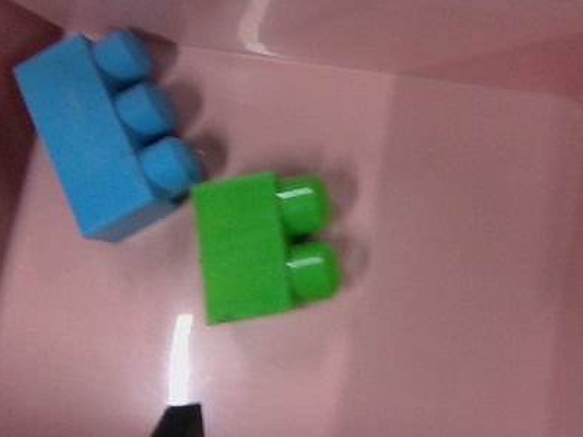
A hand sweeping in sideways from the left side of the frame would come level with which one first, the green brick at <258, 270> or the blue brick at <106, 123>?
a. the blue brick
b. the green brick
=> a.
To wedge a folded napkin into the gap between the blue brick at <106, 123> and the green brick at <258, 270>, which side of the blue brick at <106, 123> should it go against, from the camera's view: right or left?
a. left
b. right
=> b.
